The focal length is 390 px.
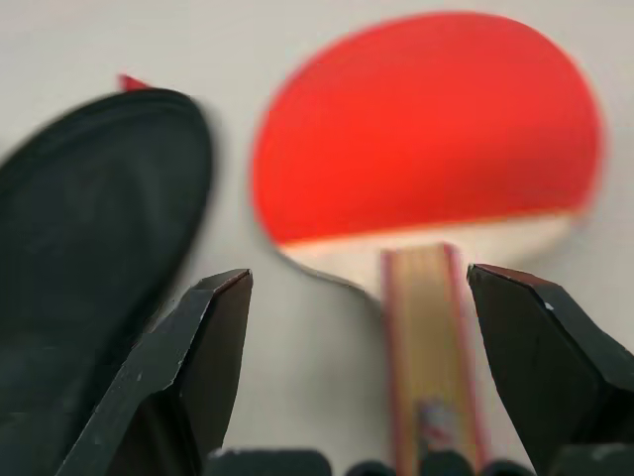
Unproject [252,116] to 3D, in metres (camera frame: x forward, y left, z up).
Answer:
(0.220, 0.034, 0.068)

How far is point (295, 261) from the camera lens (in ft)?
0.550

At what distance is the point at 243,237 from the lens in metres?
0.185

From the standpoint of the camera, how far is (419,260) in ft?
0.463

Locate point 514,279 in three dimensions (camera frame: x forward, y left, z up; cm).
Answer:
(8.2, -4.3, -0.9)

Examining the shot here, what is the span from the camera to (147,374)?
6.0 centimetres

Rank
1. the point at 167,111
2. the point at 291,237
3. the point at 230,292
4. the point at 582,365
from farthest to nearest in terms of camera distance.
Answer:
1. the point at 167,111
2. the point at 291,237
3. the point at 230,292
4. the point at 582,365

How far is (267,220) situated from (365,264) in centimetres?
5.2

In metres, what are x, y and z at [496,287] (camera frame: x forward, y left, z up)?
(0.089, -0.042, -0.011)

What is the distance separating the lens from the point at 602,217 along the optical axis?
0.457 ft

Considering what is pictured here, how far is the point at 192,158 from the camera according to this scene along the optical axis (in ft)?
0.708

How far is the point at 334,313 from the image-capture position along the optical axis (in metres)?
0.152

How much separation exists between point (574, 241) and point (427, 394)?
78 millimetres

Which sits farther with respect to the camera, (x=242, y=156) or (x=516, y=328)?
(x=242, y=156)

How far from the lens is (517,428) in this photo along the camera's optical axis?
0.078 m

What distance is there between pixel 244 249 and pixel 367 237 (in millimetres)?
58

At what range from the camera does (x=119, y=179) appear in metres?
0.225

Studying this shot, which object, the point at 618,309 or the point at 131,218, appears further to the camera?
the point at 131,218

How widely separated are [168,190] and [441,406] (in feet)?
0.548

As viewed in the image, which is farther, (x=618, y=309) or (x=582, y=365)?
(x=618, y=309)

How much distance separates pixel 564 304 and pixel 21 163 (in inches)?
12.50

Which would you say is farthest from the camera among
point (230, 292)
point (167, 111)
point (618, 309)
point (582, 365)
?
point (167, 111)

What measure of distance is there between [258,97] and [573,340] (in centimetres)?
20.3
